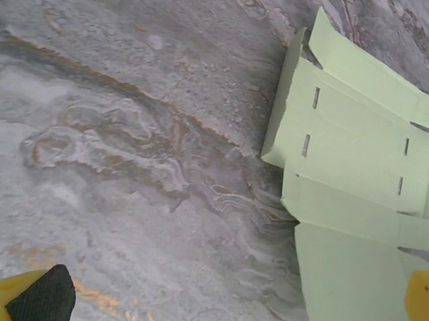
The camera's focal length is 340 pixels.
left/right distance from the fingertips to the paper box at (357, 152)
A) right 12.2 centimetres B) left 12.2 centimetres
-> A
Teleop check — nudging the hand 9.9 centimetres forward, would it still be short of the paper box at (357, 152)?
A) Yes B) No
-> A
